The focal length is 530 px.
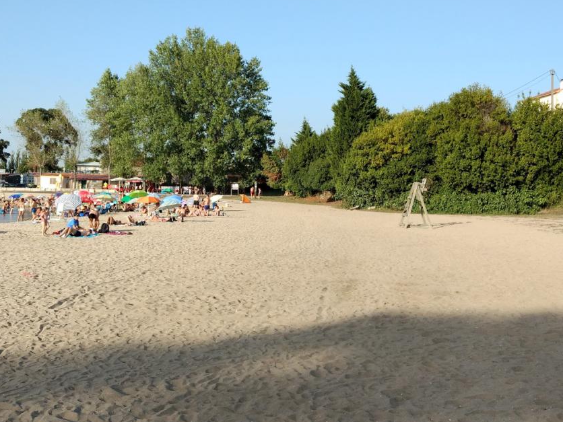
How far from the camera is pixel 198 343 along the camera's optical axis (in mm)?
7081

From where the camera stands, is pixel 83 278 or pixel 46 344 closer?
pixel 46 344

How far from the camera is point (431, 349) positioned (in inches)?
272

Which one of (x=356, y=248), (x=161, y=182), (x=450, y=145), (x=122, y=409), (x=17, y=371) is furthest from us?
(x=161, y=182)

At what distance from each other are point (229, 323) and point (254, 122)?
5036 cm

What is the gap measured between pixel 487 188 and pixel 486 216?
101 inches

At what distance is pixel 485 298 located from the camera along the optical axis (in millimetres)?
9917

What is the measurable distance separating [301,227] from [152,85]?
3718 cm

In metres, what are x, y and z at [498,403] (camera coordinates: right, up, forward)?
(2.08, -1.86, 5.20)

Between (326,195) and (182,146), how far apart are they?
16.3 metres

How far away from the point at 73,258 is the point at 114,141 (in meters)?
48.6

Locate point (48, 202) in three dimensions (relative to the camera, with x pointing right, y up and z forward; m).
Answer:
(-16.00, 0.61, 35.69)

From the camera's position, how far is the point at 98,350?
6.71 m

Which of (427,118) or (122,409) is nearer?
(122,409)

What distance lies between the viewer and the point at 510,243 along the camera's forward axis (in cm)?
1799

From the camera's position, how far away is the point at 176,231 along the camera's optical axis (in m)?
22.9

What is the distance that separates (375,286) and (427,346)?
398 cm

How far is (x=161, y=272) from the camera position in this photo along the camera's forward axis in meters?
12.2

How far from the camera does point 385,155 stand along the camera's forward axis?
37.4 m

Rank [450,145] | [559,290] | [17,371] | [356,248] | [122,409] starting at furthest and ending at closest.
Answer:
[450,145]
[356,248]
[559,290]
[17,371]
[122,409]

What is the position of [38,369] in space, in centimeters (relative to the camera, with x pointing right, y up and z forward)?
(-280, -183, 593)

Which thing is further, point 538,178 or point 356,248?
point 538,178

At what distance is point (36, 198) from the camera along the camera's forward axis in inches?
1949
